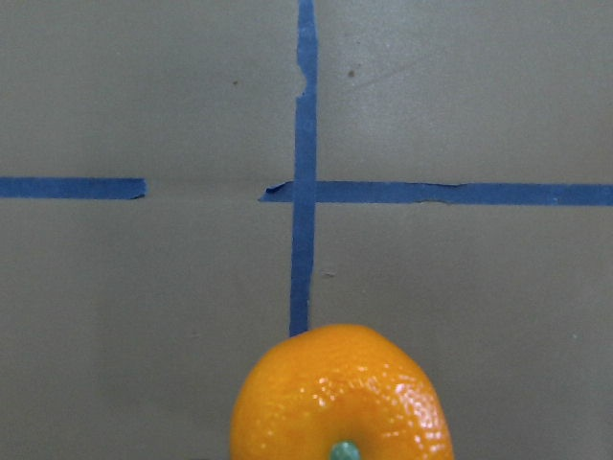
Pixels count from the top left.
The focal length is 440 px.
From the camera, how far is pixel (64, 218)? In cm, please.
20.1

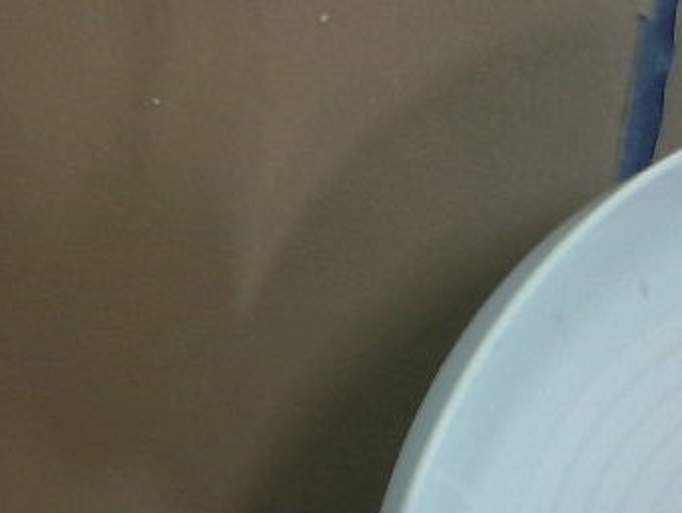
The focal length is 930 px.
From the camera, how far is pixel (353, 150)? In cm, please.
16.4

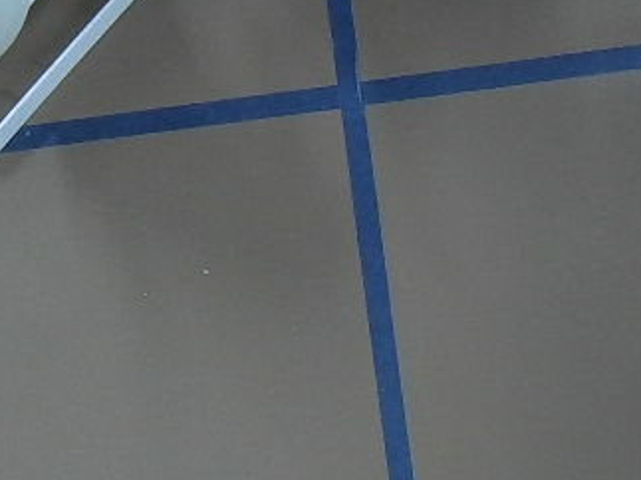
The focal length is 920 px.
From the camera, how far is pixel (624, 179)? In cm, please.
37.2

